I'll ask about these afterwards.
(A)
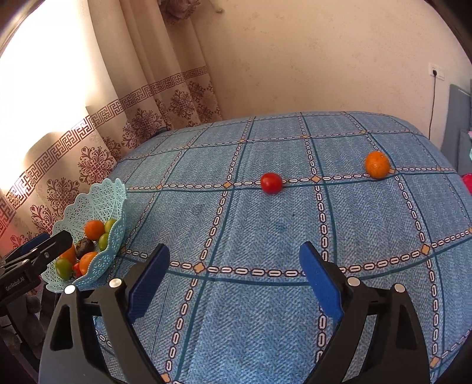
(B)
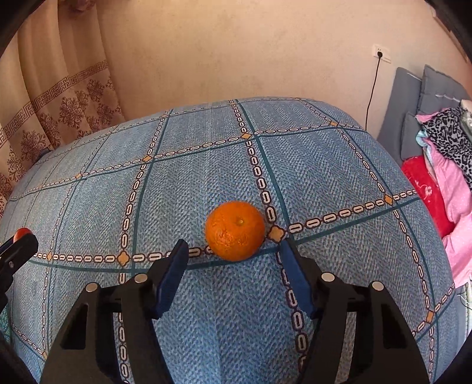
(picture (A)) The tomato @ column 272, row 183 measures 1 inch across.
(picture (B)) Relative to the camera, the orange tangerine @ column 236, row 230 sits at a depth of 4 inches.
